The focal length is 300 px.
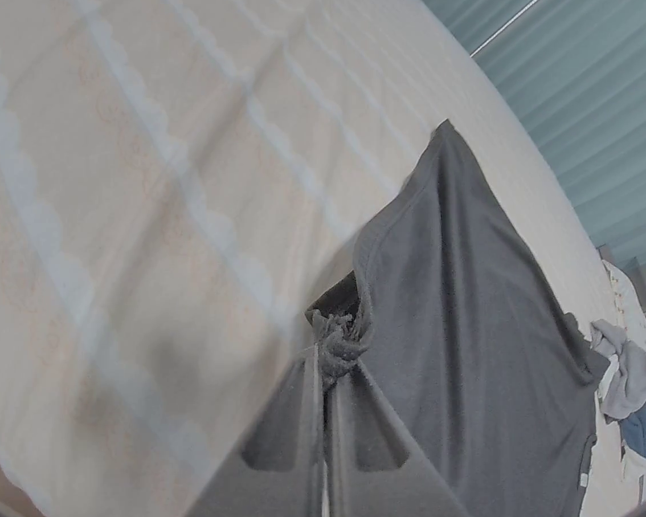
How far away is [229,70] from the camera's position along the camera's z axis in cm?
18.2

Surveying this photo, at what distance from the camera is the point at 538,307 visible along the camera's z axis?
35.5cm

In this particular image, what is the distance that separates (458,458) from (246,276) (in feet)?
0.618

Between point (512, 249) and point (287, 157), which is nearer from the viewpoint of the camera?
point (287, 157)

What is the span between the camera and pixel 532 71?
1023 millimetres

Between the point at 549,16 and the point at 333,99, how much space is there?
58.11 inches

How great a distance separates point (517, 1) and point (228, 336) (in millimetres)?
1656

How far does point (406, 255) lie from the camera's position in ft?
0.709

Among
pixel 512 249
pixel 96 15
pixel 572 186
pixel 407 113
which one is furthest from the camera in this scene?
pixel 572 186

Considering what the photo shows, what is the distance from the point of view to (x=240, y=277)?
148mm

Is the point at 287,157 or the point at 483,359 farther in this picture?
the point at 483,359

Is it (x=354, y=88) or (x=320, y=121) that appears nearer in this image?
(x=320, y=121)

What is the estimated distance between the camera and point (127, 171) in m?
0.125

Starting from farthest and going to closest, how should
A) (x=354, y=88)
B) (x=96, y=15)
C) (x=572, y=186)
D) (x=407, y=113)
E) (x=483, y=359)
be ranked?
(x=572, y=186)
(x=407, y=113)
(x=354, y=88)
(x=483, y=359)
(x=96, y=15)

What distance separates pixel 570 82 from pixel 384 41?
4.182ft

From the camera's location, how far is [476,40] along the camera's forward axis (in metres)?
1.070

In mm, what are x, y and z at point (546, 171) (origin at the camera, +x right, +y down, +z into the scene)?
(815, -285, 878)

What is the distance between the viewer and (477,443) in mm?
195

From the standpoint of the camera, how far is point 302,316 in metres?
0.161

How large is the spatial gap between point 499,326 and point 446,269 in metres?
0.098

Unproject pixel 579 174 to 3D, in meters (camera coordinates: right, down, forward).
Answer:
(1.327, -0.373, 1.179)

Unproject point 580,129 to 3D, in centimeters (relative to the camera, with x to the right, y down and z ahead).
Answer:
(126.1, -56.4, 104.7)

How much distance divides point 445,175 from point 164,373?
0.958 feet
